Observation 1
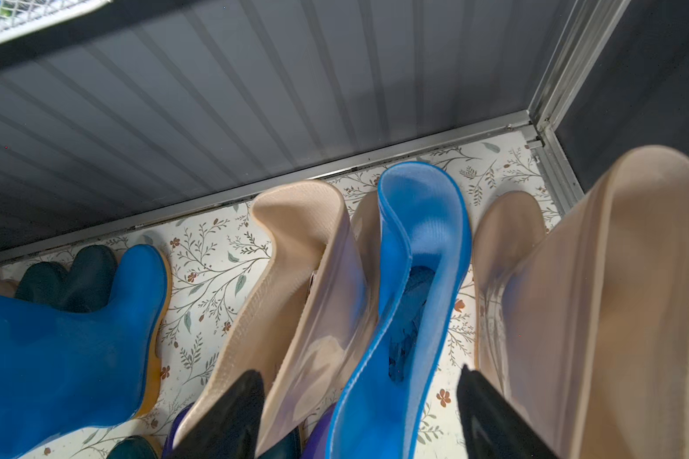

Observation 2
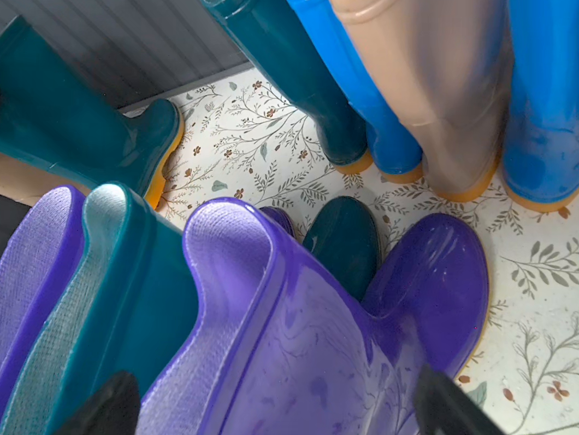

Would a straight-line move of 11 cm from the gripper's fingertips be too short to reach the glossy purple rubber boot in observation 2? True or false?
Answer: false
